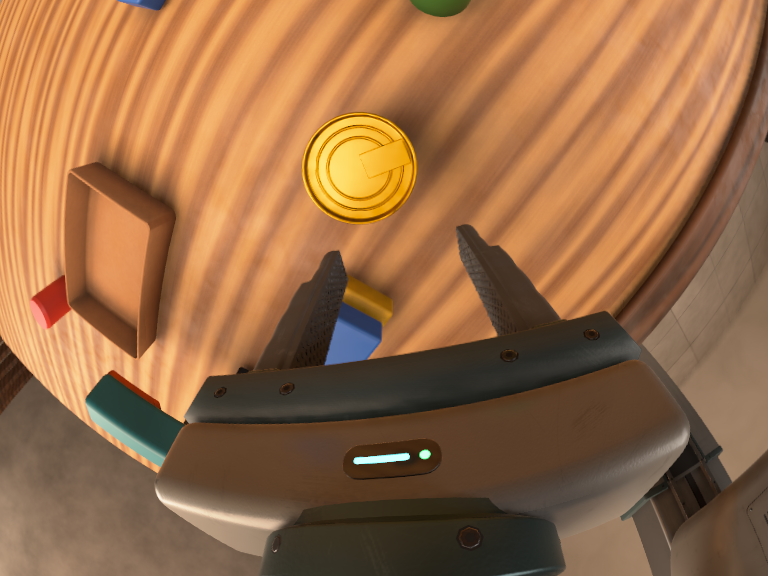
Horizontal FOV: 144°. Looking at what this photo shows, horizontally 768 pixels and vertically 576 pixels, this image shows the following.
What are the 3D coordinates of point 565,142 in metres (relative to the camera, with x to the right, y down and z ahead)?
(0.171, -0.137, 0.230)

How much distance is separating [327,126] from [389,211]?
2.27 inches

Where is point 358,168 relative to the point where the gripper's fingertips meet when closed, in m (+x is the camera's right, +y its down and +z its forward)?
(-0.025, -0.040, -0.053)

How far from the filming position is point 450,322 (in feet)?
1.071

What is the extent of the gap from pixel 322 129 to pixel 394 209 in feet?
0.191

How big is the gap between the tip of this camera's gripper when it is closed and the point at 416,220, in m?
0.080

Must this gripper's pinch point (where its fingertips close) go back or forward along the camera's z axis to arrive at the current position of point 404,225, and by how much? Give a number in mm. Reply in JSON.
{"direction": "forward", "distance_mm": 70}

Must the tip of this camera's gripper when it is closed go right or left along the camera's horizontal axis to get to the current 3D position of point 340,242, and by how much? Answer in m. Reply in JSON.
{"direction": "left", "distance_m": 0.053}

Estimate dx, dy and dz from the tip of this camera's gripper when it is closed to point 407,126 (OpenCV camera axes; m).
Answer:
(0.009, -0.114, 0.027)

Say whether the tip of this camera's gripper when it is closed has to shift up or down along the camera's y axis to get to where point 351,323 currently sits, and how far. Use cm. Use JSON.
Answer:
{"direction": "down", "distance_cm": 5.4}

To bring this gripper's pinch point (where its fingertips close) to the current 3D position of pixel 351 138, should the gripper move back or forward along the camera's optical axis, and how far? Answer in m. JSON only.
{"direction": "back", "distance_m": 0.061}

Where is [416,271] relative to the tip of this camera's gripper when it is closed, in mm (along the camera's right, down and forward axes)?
(21, 7, 92)

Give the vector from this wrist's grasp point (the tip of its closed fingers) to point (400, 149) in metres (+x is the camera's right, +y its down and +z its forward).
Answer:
(-0.003, -0.048, -0.060)

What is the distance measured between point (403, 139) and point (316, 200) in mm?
57

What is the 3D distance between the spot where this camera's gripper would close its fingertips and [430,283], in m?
0.106

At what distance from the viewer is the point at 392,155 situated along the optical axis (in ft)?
0.487

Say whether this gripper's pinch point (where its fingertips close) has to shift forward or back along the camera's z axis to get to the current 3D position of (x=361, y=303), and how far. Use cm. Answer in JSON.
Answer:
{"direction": "forward", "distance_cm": 7.6}

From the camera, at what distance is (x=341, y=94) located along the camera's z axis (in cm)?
22.1

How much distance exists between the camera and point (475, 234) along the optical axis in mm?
175

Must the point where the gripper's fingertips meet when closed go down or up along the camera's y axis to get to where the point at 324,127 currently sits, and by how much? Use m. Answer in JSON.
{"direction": "up", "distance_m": 0.059}
